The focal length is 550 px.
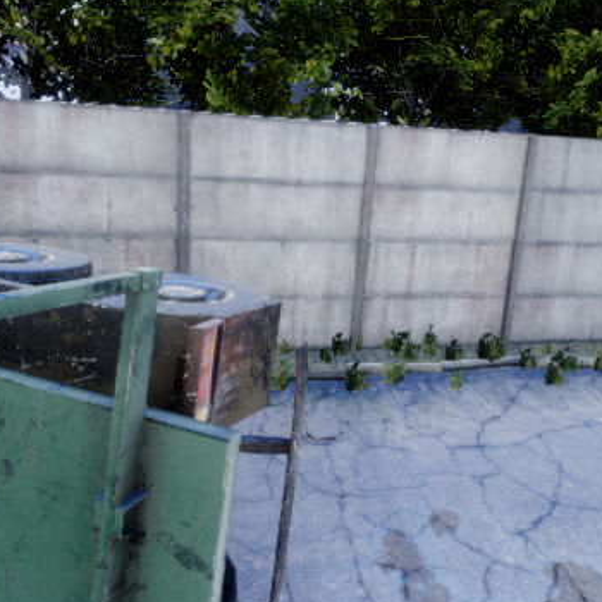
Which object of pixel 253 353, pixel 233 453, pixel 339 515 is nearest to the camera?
pixel 233 453

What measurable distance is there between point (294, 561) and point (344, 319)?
4.32m

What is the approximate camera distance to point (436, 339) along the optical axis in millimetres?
9598

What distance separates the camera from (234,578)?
14.7 ft

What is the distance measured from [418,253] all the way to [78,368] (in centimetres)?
661

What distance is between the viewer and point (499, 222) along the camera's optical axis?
893 centimetres

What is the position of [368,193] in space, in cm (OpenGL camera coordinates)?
(107, 169, -836)

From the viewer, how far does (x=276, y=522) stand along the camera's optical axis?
5931mm

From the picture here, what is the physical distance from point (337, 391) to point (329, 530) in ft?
8.48

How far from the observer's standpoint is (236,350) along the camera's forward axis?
337 cm

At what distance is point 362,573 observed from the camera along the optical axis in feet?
17.6

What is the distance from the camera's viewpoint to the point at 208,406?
3.22 metres

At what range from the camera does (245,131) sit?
783cm

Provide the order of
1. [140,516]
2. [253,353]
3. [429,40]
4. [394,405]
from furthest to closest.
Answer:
[429,40]
[394,405]
[253,353]
[140,516]

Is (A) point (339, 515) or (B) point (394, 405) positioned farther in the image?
(B) point (394, 405)

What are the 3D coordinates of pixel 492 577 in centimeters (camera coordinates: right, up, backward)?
(178, -247, -532)

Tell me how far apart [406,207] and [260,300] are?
5.34 m

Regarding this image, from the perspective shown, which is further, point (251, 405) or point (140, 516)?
point (251, 405)

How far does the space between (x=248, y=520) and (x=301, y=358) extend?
3.09 m

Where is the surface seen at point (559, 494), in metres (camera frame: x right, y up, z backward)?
(2.93, -2.13, -6.31)

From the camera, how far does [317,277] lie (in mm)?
8868

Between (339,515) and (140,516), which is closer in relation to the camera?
(140,516)

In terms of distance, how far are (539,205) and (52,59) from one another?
27.3 feet
